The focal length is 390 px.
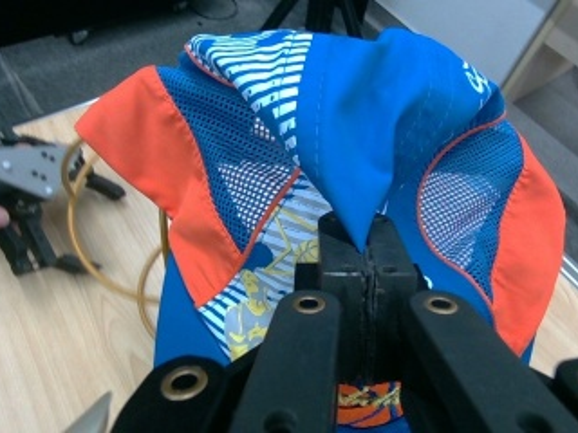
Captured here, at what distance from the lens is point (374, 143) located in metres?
0.102

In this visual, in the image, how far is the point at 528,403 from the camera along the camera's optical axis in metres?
0.046

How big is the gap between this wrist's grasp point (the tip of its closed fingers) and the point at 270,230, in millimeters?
28

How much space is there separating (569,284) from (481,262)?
17.66 inches

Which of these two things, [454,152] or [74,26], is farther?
[74,26]

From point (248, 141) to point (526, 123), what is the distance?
1.682 meters

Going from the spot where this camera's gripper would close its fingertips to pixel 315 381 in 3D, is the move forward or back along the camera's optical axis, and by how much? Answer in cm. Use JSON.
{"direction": "back", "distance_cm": 5.9}

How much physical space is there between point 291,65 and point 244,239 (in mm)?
55

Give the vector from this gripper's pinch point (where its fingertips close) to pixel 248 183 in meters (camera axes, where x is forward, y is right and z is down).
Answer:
(0.015, -0.030, -0.017)

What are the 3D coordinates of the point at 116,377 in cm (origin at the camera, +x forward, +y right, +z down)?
(38.7, -16.4, 15.5)

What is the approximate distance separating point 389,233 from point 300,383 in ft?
0.175

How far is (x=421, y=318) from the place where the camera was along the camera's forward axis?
0.066 metres

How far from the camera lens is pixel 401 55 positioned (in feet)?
0.354

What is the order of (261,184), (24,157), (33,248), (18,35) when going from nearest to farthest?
(261,184), (24,157), (33,248), (18,35)

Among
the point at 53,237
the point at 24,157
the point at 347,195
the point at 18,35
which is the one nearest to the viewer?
the point at 347,195

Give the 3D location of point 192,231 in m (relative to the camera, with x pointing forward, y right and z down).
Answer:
(0.134, -0.032, 0.005)

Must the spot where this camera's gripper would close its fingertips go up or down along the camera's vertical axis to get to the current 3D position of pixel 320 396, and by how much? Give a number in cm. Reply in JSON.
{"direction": "down", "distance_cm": 1.7}

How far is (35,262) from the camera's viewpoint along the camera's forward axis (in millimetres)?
390

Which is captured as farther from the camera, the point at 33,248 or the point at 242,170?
the point at 33,248

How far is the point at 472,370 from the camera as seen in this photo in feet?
0.172

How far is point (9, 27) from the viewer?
1.357 meters

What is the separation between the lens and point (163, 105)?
126 millimetres

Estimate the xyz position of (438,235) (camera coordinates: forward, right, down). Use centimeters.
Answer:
(12.8, 5.0, 0.6)

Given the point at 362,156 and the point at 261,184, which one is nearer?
the point at 362,156

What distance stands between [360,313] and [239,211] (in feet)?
0.199

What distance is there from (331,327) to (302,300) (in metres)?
0.010

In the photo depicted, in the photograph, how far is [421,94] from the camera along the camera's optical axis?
0.104 meters
